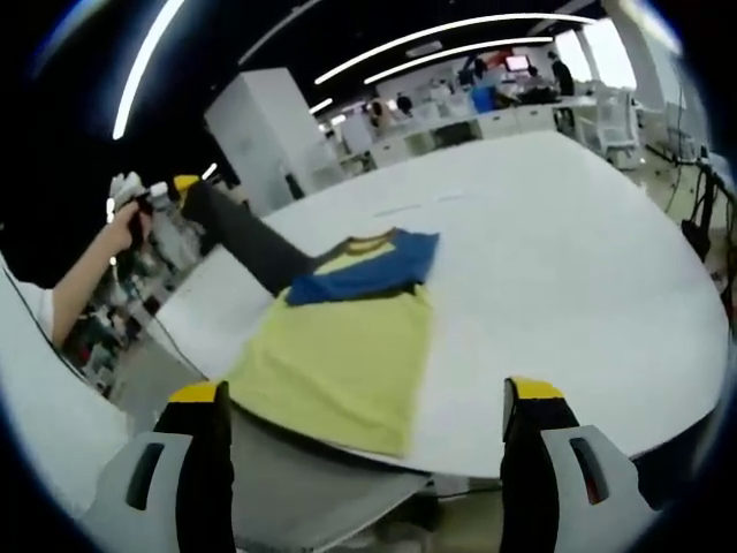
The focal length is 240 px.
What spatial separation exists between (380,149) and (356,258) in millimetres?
2238

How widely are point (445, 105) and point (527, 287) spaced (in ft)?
7.974

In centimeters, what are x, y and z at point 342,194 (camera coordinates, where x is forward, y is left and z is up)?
(110.2, 10.6, 38.6)

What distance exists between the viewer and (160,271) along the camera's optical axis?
4265mm

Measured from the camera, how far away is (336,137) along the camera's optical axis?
2.595 m

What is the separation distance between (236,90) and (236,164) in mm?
1128

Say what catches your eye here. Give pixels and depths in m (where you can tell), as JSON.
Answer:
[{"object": "blue chest band", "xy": [369, 266]}, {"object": "yellow garment", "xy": [347, 351], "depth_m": 0.331}, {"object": "white sheet", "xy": [202, 304], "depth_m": 0.834}, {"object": "white table", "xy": [553, 230], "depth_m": 0.316}, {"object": "white pillar", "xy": [259, 126], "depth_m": 2.478}]

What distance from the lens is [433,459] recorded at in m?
0.172

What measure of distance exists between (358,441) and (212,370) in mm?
401

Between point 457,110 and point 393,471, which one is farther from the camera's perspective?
point 457,110

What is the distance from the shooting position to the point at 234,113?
2.408 meters

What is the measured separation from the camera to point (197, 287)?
113.0cm

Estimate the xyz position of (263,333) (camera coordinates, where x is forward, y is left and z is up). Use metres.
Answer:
(0.457, 0.207, -0.116)

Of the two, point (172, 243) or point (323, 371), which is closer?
point (323, 371)

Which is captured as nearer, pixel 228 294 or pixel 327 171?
pixel 228 294

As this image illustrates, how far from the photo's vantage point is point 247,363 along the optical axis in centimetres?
40.4

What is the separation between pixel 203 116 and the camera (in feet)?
8.678

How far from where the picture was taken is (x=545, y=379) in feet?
0.575
